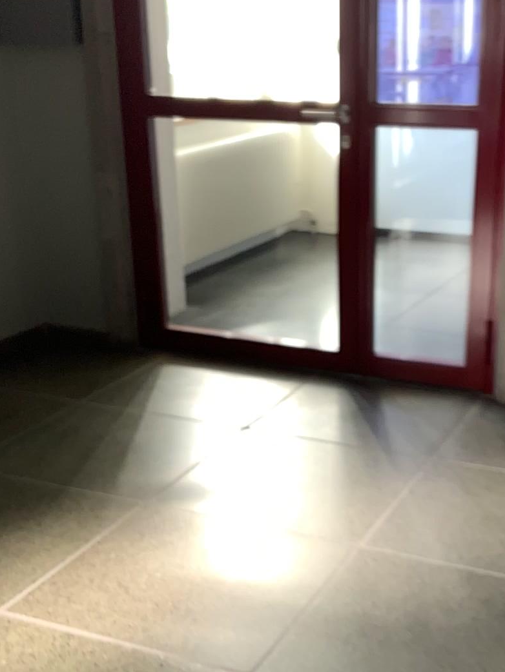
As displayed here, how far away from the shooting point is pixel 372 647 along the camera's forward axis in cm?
245

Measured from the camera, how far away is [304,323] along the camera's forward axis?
15.6 feet

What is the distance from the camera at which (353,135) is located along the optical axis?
4091 millimetres

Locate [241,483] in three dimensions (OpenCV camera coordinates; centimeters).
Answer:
(-3, 48, 335)

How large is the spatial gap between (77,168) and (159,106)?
0.48 m

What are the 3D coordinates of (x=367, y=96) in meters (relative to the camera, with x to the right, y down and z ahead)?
(0.44, -0.91, 4.04)

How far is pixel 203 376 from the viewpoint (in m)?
4.39

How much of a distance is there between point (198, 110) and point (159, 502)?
204 centimetres

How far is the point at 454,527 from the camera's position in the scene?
3.03 meters

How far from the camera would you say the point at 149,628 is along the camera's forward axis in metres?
2.57

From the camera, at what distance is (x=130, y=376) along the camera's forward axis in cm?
442

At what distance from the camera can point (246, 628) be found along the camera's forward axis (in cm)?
256

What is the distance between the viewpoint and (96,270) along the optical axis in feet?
15.8

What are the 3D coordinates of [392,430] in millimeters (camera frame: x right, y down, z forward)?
(507, 342, 3758)
